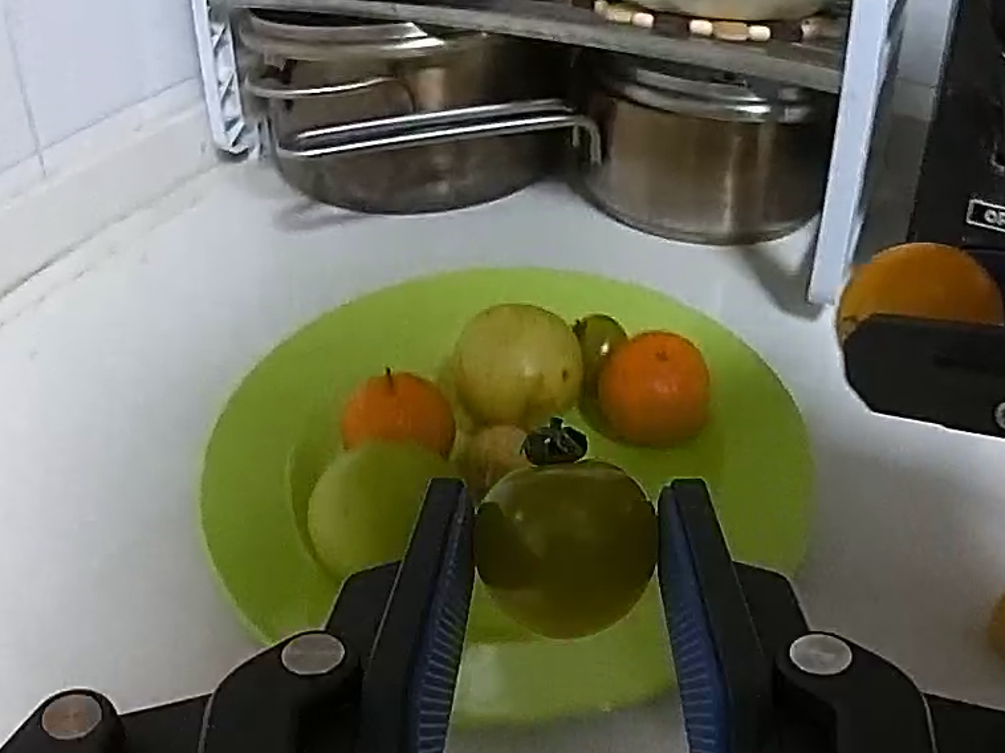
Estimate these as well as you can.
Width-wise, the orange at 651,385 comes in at 4.2 cm.
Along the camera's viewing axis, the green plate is 29.5 cm out.
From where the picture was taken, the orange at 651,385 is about 29.2 cm away.
